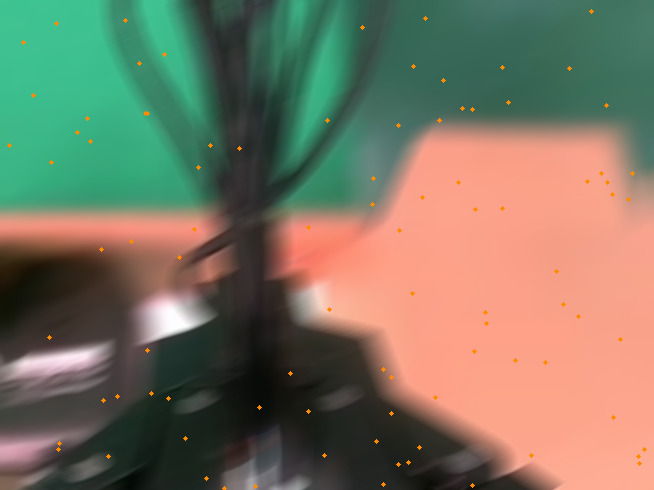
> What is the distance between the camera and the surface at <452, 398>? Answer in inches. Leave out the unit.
14.0
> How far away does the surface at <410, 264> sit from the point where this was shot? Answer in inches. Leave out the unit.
14.0
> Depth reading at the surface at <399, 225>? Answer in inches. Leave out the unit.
14.1
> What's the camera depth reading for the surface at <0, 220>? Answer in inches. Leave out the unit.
11.5
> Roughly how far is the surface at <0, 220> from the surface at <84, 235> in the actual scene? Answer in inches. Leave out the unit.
1.5
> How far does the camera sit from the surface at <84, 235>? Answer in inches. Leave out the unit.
12.5
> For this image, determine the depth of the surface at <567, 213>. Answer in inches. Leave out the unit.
16.2
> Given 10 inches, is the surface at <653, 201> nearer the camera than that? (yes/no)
No
